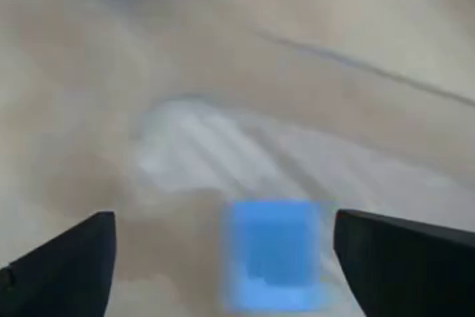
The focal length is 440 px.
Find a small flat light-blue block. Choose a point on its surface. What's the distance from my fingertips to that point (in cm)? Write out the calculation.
Where the fingertips would meet: at (232, 231), depth ≈ 10.9 cm
Small flat light-blue block: at (272, 257), depth ≈ 23.0 cm
Ahead = object depth - fingertip depth = 23.0 - 10.9 = 12.1 cm
Right of the fingertips ≈ 3.3 cm
Down from the fingertips ≈ 3.4 cm
Total distance = sqrt(ahead^2 + right^2 + down^2) = sqrt(12.1^2 + 3.3^2 + 3.4^2) = 13.0 cm
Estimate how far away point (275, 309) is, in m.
0.225
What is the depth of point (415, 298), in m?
0.076
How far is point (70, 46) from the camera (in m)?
0.272
